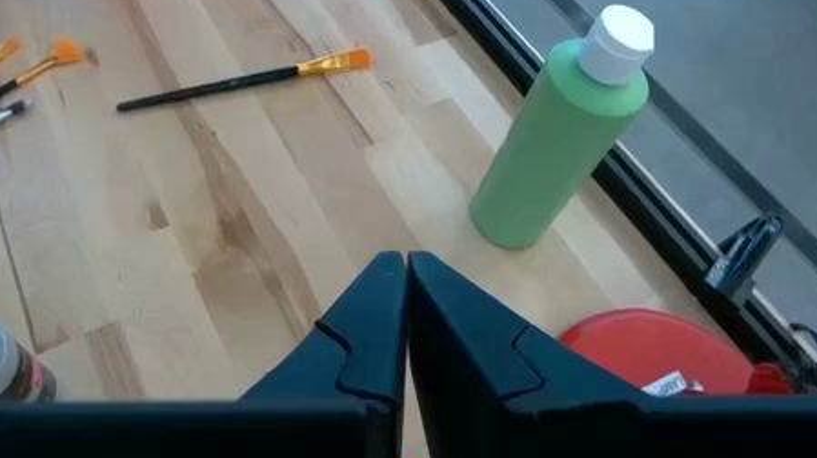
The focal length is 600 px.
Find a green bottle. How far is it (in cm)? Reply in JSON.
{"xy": [588, 93], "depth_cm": 26.7}
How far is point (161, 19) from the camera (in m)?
0.451
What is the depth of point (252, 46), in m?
0.445
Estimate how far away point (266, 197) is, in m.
0.375
